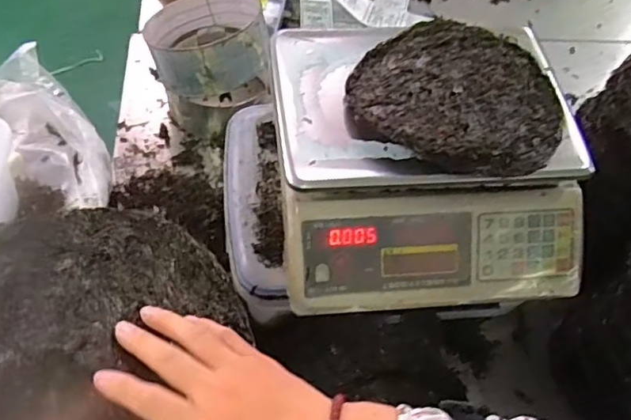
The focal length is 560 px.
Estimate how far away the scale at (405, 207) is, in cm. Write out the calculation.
Endpoints: (281, 169), (593, 169)
Real span ≈ 35.9 cm
Apparent span = 593 - 281 = 312 px
Depth = focal length * real span / apparent span = 560 * 35.9 / 312 = 64.4 cm
